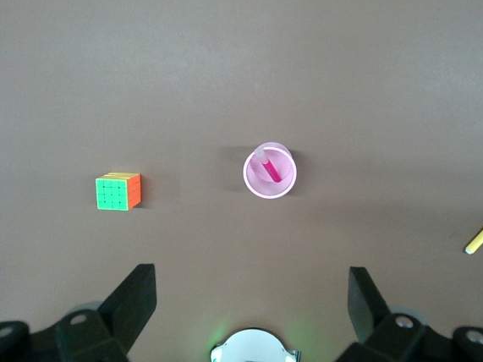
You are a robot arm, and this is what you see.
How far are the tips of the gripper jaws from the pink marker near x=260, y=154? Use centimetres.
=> 44.7
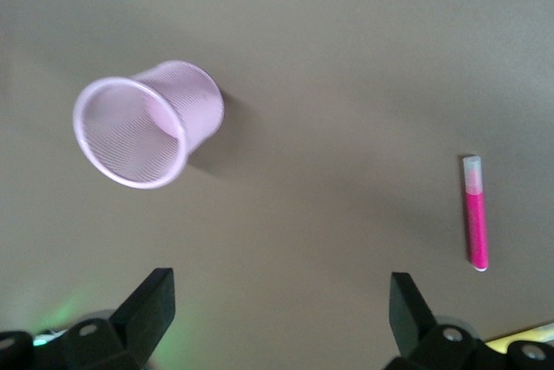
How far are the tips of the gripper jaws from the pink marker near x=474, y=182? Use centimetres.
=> 25.4
